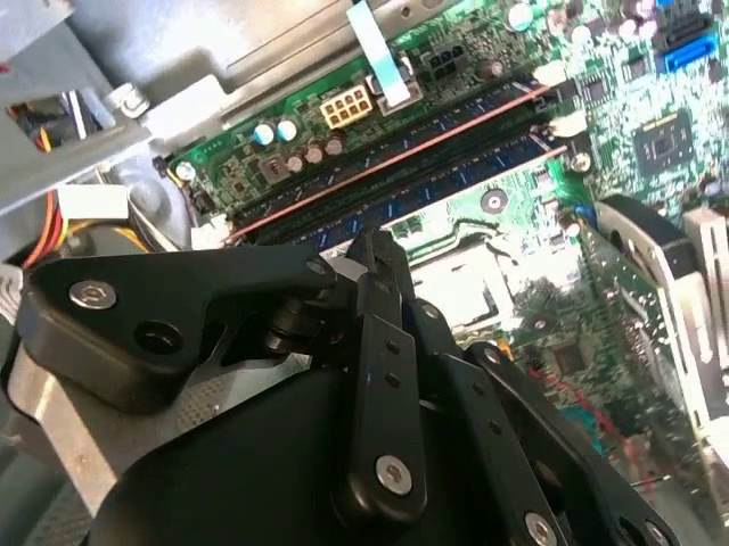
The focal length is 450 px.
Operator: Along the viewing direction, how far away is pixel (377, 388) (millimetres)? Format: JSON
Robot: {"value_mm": 77}
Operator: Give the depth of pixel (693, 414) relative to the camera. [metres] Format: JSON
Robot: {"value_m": 0.168}
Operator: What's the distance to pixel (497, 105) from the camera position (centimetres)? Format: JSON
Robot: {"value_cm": 15.7}
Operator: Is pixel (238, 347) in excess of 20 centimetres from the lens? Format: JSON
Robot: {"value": false}
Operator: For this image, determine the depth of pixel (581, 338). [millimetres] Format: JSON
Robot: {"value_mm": 240}
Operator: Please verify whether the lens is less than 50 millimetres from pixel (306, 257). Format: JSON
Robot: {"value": false}
